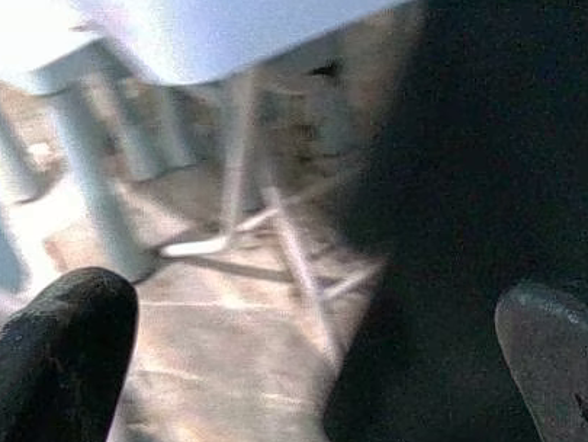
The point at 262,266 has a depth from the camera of 1106 millimetres.
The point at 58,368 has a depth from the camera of 69 millimetres.
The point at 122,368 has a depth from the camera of 91 millimetres.
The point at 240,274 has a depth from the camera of 1096 millimetres.
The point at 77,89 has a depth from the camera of 901 millimetres.
